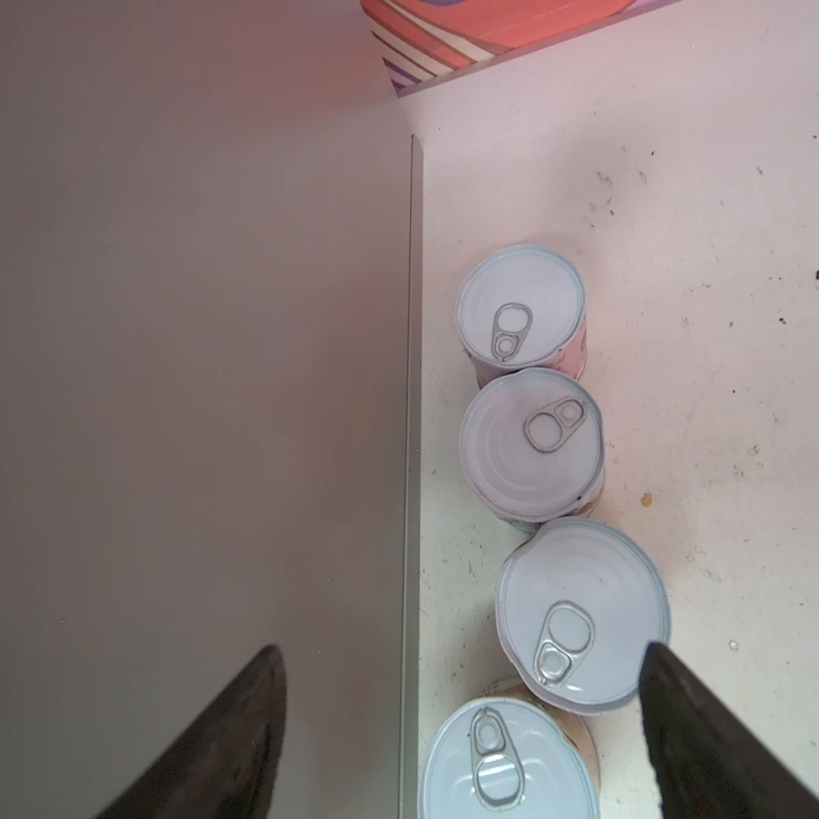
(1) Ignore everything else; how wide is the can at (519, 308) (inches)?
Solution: 2.9 inches.
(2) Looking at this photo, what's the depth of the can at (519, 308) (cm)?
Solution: 26.1 centimeters.
